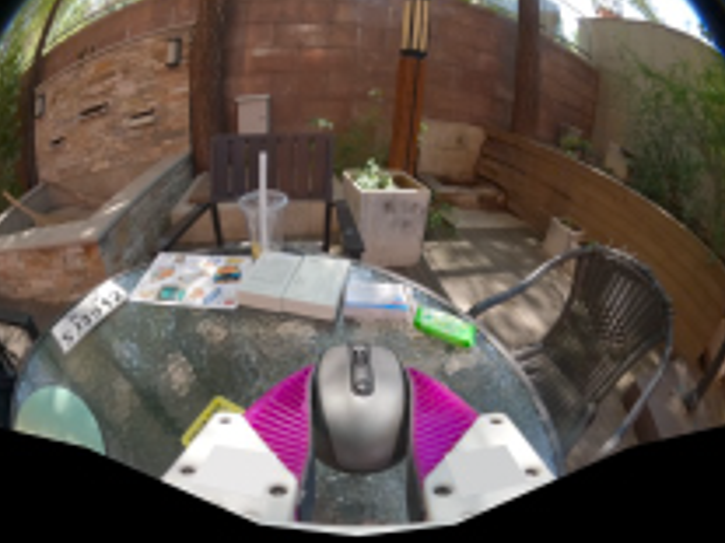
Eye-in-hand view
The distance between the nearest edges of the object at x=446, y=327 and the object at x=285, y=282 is 10.8 centimeters.
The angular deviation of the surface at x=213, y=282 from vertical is 90 deg.
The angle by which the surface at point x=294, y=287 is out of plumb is 88 deg.
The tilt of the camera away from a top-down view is 56 deg.
